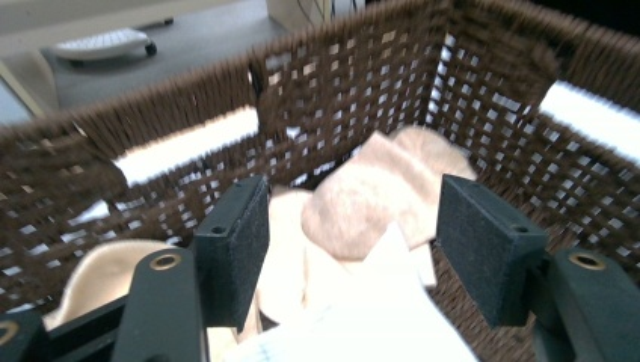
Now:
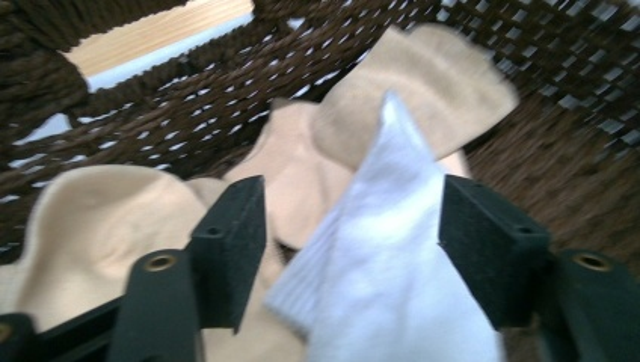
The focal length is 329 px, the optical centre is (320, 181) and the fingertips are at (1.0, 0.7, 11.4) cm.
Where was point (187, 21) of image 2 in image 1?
[206, 135]
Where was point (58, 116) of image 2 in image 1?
[100, 202]
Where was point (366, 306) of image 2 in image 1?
out of view
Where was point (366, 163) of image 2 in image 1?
[345, 251]
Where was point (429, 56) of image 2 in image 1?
[408, 158]
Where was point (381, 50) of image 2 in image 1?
[367, 150]
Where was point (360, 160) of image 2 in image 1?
[339, 248]
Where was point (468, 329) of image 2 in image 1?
out of view
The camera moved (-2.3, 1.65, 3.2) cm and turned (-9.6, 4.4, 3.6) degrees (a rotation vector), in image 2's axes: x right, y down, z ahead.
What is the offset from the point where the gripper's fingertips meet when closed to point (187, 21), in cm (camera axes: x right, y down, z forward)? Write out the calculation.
Match in image 1: (206, 135)
Lens distortion: small
With the camera's turn undone = (206, 135) rotated by (9.6, -4.4, -3.6) degrees = (167, 83)
Disparity in y = 83 - 21 = 62 px
Pixels from centre = 83 - 181 = -98 px
Depth = (focal length · move down - pixels from centre · move ahead) / disparity = (329 · 1.65 - (-98) · 3.2) / 62 = (542.85 - (-313.6)) / 62 = 856.45 / 62 = 13.8 cm
Right of the camera = (x - centre x) · depth / focal length = (187 - 320) · 13.8 / 329 = -5.6 cm
Down from the camera = (y - centre y) · depth / focal length = (21 - 181) · 13.8 / 329 = -6.7 cm
Offset = (right, down, depth) - fingertips = (-5.6, -6.7, 13.8) - (1.0, 0.7, 11.4) = (-6.6, -7.4, 2.4) cm
Between the fingers? no
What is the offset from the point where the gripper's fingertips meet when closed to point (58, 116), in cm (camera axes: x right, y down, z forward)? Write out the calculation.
Match in image 1: (100, 202)
Lens distortion: small
With the camera's turn undone = (100, 202) rotated by (9.6, -4.4, -3.6) degrees = (62, 162)
Disparity in y = 162 - 116 = 46 px
Pixels from centre = 162 - 181 = -19 px
Depth = (focal length · move down - pixels from centre · move ahead) / disparity = (329 · 1.65 - (-19) · 3.2) / 46 = (542.85 - (-60.8)) / 46 = 603.65 / 46 = 13.1 cm
Right of the camera ≈ -10.6 cm
Down from the camera ≈ -2.6 cm
Offset = (right, down, depth) - fingertips = (-10.6, -2.6, 13.1) - (1.0, 0.7, 11.4) = (-11.6, -3.3, 1.7) cm
Between the fingers? no
